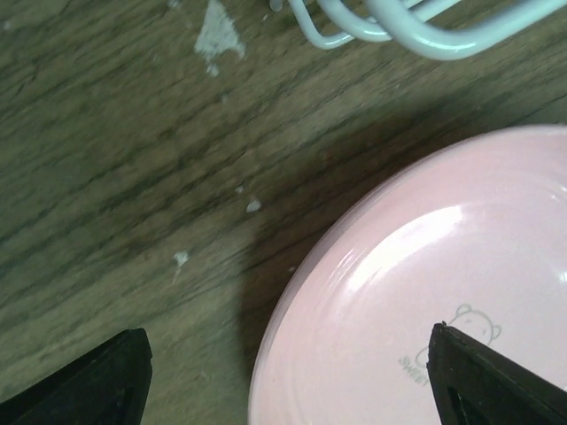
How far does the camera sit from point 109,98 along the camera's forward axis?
10.8cm

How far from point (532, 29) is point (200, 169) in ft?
0.431

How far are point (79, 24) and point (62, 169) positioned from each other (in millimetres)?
44

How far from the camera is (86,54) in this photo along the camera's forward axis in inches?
4.08

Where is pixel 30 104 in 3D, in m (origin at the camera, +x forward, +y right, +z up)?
(0.104, -0.078, 0.034)

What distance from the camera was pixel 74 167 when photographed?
11.2cm

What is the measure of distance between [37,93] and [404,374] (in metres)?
0.179

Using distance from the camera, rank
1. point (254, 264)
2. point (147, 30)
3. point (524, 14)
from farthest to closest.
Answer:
point (254, 264) → point (147, 30) → point (524, 14)

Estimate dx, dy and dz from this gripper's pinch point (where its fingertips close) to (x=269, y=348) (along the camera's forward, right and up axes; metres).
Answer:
(0.022, -0.006, -0.010)

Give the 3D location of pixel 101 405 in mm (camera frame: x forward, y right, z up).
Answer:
(72, -39, -40)

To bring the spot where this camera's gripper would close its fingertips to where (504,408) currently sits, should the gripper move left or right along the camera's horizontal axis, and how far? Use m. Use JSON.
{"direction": "right", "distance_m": 0.038}

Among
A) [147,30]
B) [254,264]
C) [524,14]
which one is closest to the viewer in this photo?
[524,14]

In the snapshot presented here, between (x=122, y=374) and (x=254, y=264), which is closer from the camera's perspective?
(x=122, y=374)

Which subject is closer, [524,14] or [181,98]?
[524,14]

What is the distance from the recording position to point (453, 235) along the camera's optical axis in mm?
140

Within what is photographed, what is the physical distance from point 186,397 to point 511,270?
151 mm

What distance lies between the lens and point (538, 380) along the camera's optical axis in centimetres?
6.0

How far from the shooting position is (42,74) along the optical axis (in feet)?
0.338

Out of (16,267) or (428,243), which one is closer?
(16,267)

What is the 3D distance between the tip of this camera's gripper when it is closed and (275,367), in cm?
4.0

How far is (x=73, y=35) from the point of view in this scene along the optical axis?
0.333 ft

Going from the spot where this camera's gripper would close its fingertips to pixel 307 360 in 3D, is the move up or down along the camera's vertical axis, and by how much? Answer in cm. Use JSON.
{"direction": "down", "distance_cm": 2.6}

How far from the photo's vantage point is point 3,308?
0.120 m

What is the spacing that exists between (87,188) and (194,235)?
0.038 meters

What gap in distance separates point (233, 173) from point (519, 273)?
0.133 metres

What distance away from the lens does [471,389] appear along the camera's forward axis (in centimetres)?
7.2

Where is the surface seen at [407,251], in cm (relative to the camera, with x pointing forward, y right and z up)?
(13.9, 4.8, -1.5)
